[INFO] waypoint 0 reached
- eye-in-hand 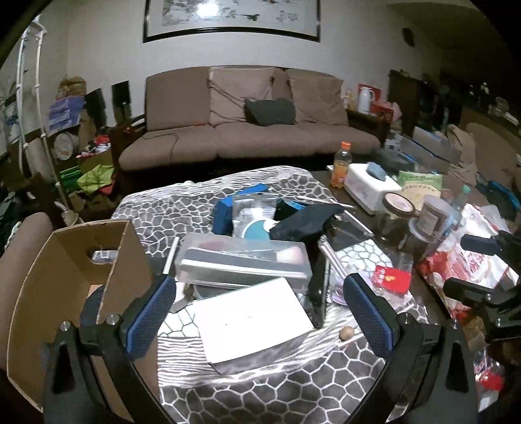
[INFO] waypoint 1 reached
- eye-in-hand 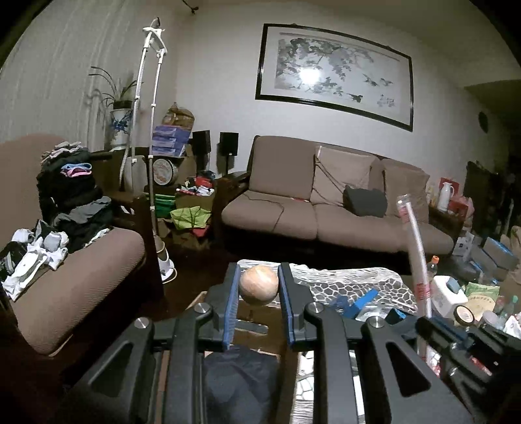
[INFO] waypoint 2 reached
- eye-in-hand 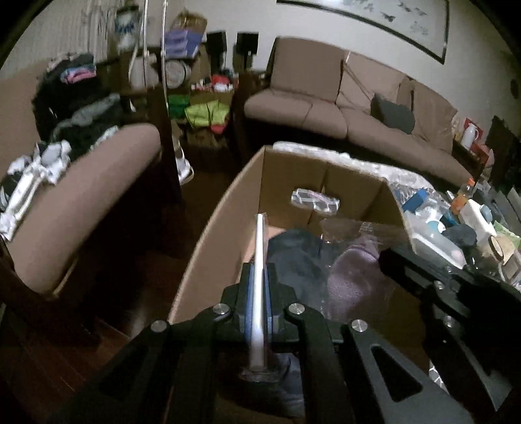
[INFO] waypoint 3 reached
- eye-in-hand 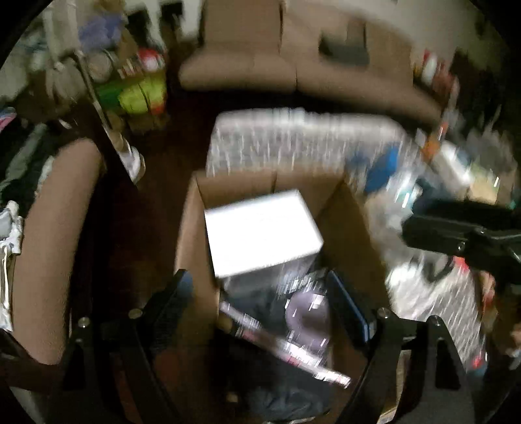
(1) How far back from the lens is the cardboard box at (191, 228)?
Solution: ~19.8 centimetres.
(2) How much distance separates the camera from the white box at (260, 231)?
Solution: ~22.1 centimetres.
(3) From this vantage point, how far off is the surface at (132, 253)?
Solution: ~72.4 centimetres.
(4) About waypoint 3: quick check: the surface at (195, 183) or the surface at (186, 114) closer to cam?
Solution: The surface at (195, 183).
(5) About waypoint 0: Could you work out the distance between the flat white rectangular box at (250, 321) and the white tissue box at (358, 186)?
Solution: ~51.9 centimetres.
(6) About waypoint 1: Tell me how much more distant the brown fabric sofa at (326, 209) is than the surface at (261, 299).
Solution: ~135.6 centimetres.
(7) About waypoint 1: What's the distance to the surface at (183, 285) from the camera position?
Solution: ~113.8 centimetres.
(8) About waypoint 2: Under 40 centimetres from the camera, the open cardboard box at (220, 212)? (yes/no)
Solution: Yes.
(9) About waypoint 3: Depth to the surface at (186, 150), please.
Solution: ~104.4 centimetres.
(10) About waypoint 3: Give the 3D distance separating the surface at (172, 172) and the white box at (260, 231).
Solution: ~90.3 centimetres.
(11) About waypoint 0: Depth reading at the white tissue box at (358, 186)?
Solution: ~55.7 centimetres.
